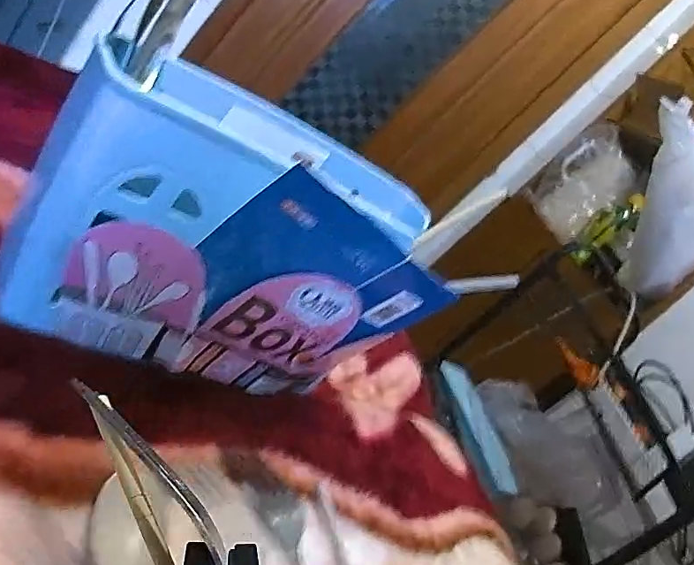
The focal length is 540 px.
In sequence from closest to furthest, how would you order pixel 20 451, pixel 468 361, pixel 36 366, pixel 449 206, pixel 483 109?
1. pixel 20 451
2. pixel 36 366
3. pixel 468 361
4. pixel 483 109
5. pixel 449 206

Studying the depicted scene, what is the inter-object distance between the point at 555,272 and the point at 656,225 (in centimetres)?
25.7

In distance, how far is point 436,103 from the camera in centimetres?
147.5

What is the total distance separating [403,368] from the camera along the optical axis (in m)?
0.45

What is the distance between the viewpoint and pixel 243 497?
0.20 meters

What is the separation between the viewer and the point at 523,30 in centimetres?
137.6

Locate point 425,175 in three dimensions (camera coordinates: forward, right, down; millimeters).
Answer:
(1563, 232, -314)

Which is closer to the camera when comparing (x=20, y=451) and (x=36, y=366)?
(x=20, y=451)

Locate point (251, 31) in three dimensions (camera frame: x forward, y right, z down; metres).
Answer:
(1.367, -0.217, -0.695)

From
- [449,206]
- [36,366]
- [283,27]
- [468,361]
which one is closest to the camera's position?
[36,366]

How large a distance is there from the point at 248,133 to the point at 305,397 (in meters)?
0.14

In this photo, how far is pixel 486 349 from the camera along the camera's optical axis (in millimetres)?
910

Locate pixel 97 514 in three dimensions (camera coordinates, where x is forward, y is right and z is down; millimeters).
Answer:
(145, -76, 70)

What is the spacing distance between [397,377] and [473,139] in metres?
1.23

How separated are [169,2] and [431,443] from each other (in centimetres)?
32.1

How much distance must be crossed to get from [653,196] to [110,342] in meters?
0.83

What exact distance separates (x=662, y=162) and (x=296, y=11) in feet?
3.28

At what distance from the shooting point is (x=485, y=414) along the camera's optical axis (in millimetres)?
714

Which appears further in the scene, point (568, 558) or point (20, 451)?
point (568, 558)

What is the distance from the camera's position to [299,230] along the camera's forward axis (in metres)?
0.19

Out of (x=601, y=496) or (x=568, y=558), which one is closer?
(x=568, y=558)

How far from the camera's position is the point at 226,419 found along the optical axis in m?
0.23

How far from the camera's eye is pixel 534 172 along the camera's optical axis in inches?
57.18
